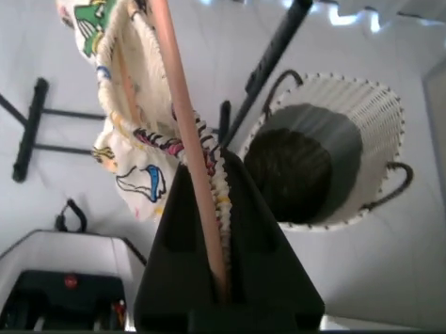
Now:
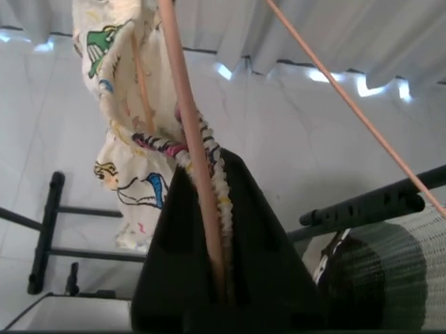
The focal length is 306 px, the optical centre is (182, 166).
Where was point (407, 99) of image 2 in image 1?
[377, 29]
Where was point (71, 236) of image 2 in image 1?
[53, 135]
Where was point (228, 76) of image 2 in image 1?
[205, 1]
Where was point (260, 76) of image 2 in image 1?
[237, 2]
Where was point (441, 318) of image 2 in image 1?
[366, 180]
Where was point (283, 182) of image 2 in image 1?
hidden
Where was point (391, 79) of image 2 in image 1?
[361, 9]
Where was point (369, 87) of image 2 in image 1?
[340, 15]
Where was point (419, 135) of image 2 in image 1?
[383, 62]
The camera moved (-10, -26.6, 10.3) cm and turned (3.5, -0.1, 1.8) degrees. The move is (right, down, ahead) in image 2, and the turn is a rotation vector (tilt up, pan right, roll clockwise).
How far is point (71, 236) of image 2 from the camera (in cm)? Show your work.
In image 1: (53, 135)
Lens distortion: small
Corrected for the turn = (53, 135) rotated by (-3.5, 0.1, -1.8) degrees = (54, 158)
Disparity in y = 158 - 236 = -78 px
Pixels from centre = 158 - 166 = -8 px
Depth = (focal length × move down - pixels from centre × move ahead) / disparity = (306 × (-26.6) - (-8) × 10.3) / (-78) = (-8139.6 - (-82.4)) / (-78) = -8057.2 / (-78) = 103.3 cm
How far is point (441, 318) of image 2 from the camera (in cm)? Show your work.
In image 1: (366, 180)
Lens distortion: too large to triangulate
Depth by eye ≈ 66.0 cm
